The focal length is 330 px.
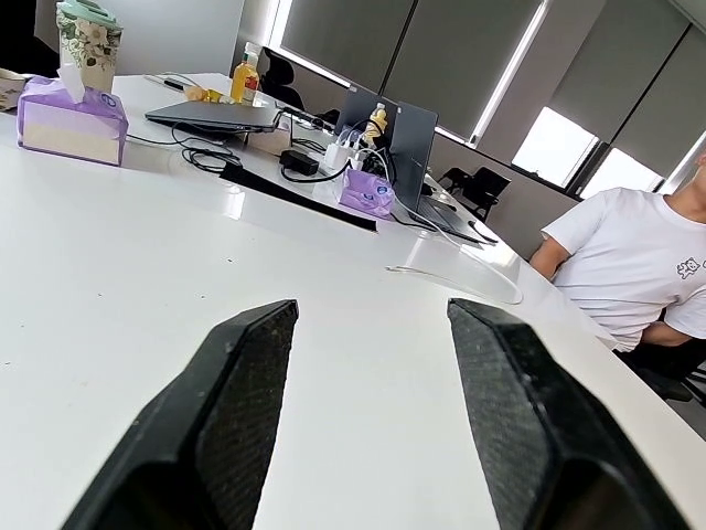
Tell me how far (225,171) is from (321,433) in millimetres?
490

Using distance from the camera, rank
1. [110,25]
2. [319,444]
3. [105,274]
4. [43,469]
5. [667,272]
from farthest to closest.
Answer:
1. [667,272]
2. [110,25]
3. [105,274]
4. [319,444]
5. [43,469]

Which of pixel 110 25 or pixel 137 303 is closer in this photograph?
pixel 137 303

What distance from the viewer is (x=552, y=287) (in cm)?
86.4

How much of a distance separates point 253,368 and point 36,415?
0.182 meters

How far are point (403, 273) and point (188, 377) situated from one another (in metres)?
0.481

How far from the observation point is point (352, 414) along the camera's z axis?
0.832 ft

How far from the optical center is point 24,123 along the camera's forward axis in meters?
0.369

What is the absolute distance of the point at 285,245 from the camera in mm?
442

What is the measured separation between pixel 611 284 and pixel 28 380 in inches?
46.67

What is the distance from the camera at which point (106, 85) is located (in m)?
0.578

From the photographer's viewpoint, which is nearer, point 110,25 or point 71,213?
point 71,213

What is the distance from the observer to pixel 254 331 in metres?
0.072

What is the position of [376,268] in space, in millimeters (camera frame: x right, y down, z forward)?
(18, -27, 502)

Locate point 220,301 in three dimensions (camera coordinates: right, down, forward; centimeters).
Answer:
(-12.9, 1.4, 29.9)

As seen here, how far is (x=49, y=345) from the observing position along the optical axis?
0.666 feet

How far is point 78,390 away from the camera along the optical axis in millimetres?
189

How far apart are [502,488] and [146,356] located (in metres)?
0.234

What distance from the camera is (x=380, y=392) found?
285 mm

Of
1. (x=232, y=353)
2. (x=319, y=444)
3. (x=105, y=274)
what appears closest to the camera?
(x=232, y=353)

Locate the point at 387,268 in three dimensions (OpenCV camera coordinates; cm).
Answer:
(3.5, -2.8, 51.7)

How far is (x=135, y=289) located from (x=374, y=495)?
236 millimetres

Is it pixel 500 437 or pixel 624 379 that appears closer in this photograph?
pixel 500 437
